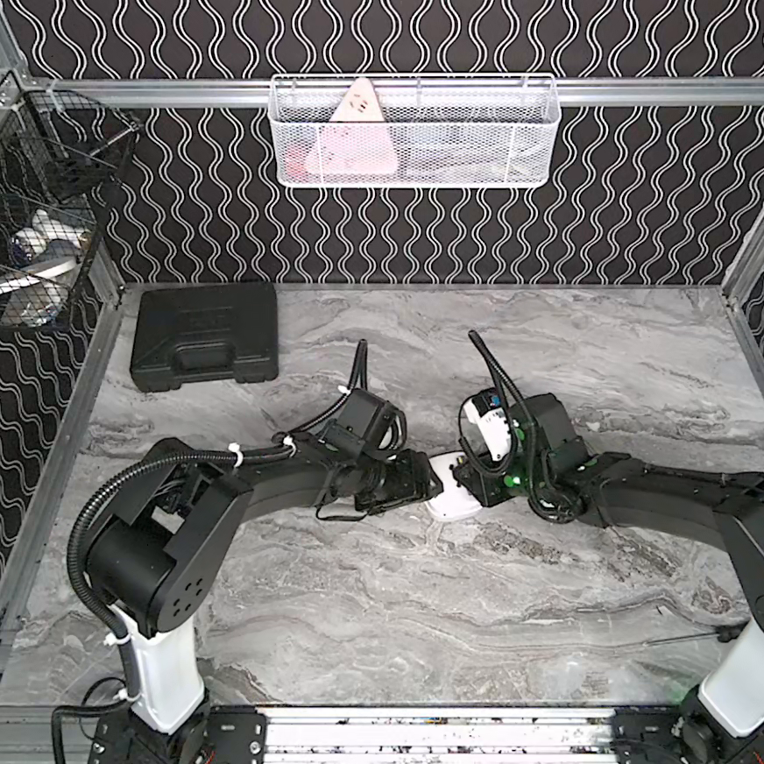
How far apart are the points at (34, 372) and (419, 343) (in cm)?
62.3
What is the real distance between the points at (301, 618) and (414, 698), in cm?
17.4
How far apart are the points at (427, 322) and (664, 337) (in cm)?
42.1
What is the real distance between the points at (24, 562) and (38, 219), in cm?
48.9
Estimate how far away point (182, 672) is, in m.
0.612
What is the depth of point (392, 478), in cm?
84.4
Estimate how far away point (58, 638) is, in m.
0.841
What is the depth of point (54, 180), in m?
0.933
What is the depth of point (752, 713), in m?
0.607
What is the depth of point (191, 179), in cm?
109.9
